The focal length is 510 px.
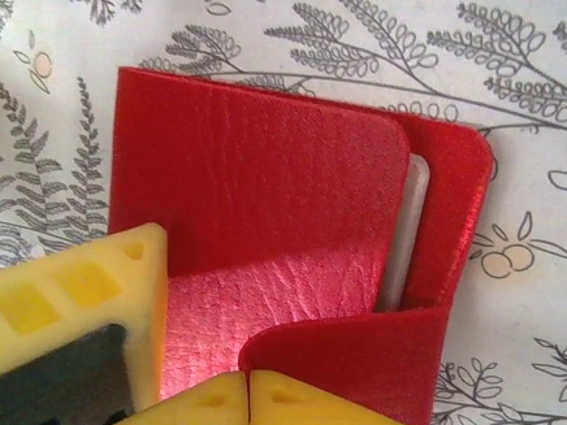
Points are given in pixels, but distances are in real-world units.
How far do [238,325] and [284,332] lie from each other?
0.021 m

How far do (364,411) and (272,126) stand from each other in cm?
5.4

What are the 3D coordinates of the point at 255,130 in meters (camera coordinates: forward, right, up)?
(0.101, -0.006, 0.016)

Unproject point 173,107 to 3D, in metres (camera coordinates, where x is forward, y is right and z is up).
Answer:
(0.109, -0.024, 0.023)

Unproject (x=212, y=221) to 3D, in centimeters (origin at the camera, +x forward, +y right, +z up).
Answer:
(11.0, -1.5, -0.2)

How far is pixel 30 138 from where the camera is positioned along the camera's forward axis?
0.486 feet

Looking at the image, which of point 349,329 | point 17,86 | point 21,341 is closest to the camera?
point 21,341

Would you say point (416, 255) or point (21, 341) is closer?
point (21, 341)

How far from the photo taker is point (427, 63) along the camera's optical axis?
95mm

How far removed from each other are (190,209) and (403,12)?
59 millimetres

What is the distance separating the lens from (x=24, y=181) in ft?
0.503

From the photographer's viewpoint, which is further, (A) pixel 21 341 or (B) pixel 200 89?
(B) pixel 200 89

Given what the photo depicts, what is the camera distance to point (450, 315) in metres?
0.101

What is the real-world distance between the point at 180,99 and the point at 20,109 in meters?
0.071

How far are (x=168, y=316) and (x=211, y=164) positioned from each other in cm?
3.9

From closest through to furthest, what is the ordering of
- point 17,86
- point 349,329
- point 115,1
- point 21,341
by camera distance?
point 21,341 < point 349,329 < point 115,1 < point 17,86

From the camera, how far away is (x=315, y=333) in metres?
0.093

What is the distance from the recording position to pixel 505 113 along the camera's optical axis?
0.299 ft

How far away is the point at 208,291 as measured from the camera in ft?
0.370

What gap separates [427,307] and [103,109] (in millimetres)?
95

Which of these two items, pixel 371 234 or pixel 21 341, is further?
pixel 371 234

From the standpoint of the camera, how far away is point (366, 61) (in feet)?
0.329

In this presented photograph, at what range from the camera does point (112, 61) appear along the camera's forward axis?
129 millimetres
